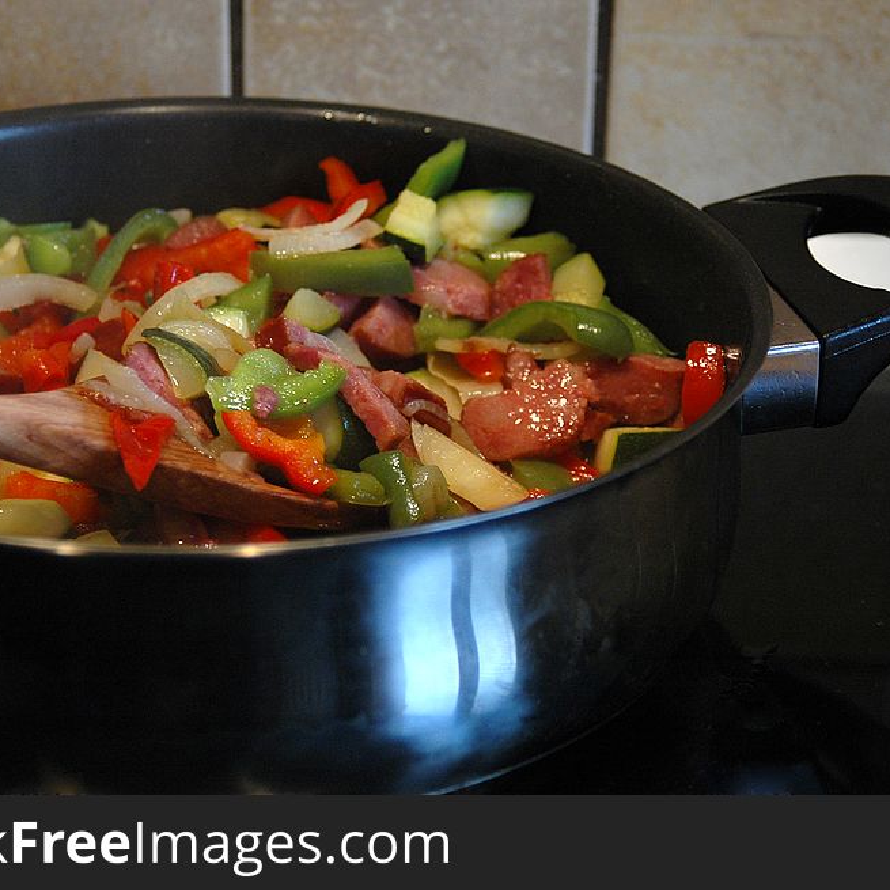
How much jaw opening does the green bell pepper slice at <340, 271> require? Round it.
1 cm.

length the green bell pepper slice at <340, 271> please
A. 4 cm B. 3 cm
A

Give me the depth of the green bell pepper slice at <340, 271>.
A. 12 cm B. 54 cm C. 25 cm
B

